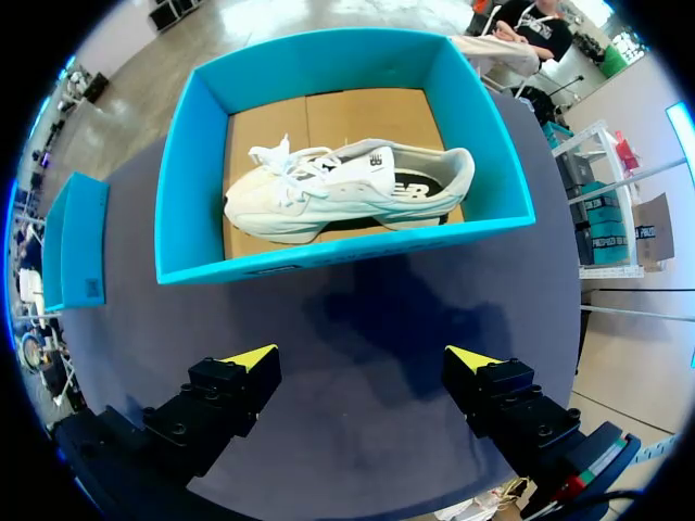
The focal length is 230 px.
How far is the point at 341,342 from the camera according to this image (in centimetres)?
29.7

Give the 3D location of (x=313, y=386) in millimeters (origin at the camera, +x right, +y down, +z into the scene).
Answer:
(-71, 172, 291)

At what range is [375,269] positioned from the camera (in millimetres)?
303

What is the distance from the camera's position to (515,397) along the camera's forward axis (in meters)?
0.06

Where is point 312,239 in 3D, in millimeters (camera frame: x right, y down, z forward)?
(-63, -35, 280)

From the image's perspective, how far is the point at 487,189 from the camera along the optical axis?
244 mm

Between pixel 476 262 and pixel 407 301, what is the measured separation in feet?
0.40

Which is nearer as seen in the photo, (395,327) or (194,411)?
(194,411)

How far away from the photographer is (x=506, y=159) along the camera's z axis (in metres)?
0.19

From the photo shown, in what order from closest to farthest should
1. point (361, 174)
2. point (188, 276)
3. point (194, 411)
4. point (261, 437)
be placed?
1. point (194, 411)
2. point (188, 276)
3. point (361, 174)
4. point (261, 437)

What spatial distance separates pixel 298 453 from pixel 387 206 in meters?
0.41

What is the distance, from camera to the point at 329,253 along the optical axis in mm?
166

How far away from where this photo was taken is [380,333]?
0.30 m

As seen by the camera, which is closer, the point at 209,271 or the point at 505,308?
the point at 209,271

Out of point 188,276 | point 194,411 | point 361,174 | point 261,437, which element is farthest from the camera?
point 261,437

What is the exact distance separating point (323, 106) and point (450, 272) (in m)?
0.33

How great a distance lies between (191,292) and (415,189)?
36.0cm

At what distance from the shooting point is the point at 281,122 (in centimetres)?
29.9

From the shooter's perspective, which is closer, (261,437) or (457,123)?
(457,123)

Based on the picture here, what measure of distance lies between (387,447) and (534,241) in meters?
0.44

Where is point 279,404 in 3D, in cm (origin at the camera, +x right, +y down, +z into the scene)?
(-12.6, 20.9, 28.7)

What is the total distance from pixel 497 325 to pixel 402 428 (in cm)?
22.6

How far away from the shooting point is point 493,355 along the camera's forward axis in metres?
0.31
